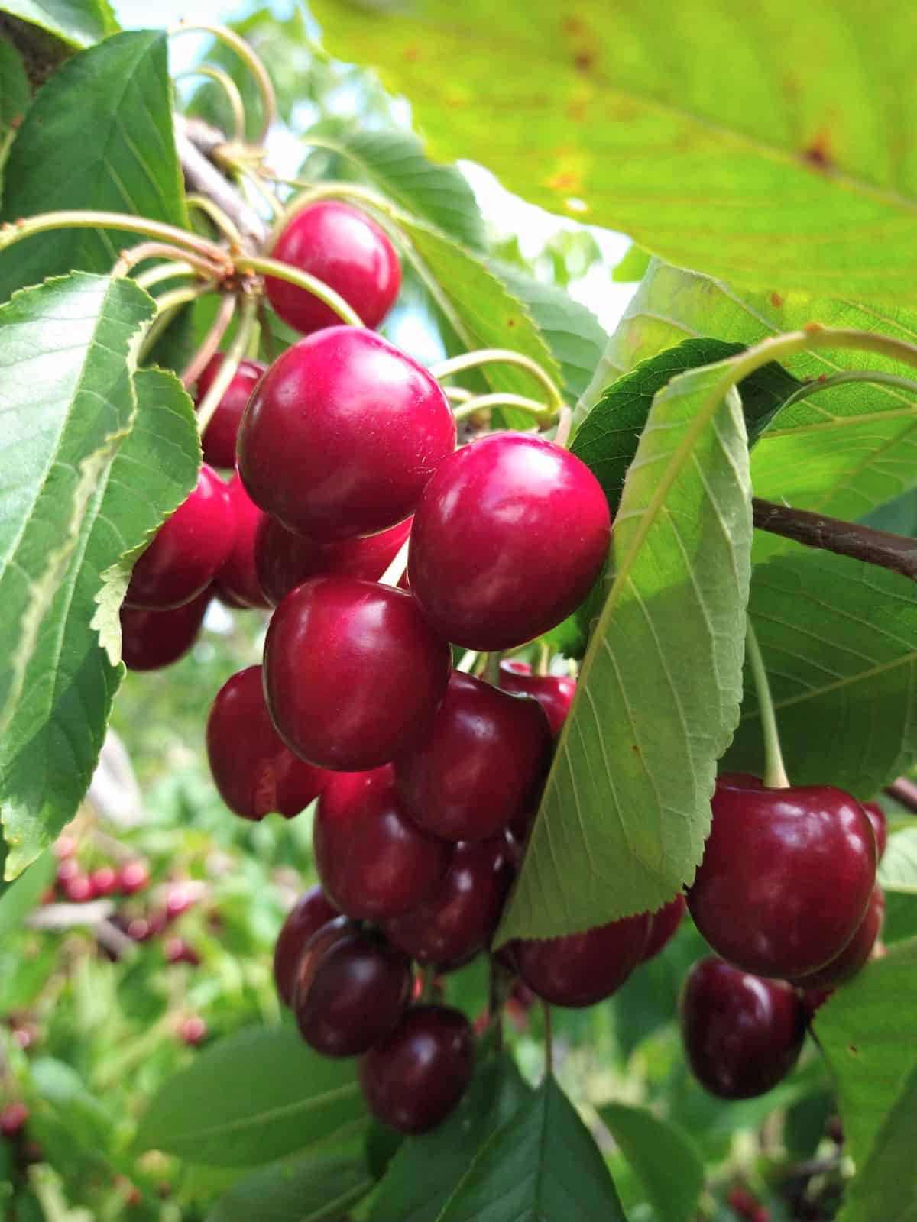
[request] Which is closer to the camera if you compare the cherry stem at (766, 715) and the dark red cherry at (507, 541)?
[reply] the dark red cherry
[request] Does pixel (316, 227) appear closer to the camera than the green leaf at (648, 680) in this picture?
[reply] no
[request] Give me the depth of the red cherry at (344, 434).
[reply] approximately 6.9 in
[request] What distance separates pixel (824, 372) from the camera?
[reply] approximately 7.6 in
